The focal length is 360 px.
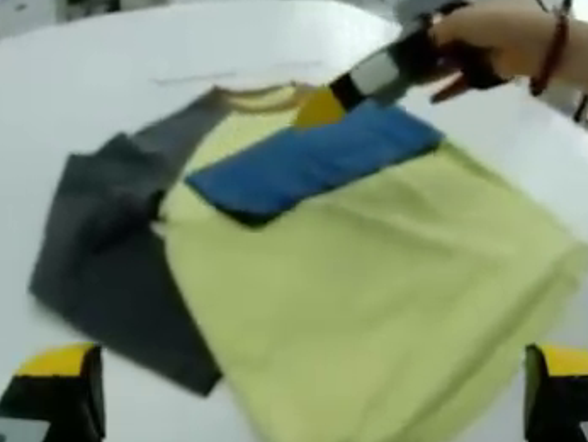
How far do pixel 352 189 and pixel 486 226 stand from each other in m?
0.132

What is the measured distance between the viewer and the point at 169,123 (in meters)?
0.374

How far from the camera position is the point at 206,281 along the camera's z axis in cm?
23.5

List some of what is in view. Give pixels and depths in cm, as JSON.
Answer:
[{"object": "yellow T-shirt", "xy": [364, 291], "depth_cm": 24.0}, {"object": "dark grey sleeve", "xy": [104, 249], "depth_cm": 24.0}]

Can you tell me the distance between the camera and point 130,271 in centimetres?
23.2

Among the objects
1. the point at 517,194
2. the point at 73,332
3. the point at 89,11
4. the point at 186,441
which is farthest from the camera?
the point at 89,11

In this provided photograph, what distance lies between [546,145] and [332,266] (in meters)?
0.453

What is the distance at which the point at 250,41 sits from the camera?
632 mm

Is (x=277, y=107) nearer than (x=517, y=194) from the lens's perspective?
No

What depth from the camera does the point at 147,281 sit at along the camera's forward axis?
0.228 m

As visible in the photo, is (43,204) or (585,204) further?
(585,204)

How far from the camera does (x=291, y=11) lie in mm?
889

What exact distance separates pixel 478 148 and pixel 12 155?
1.857 ft

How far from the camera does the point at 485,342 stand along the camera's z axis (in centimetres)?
21.1

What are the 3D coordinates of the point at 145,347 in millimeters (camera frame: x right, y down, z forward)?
(-89, 77, 195)

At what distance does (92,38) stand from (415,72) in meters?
0.712

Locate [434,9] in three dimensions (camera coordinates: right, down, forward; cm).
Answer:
(10.6, -16.0, 22.5)

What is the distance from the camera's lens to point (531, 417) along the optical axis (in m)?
0.076
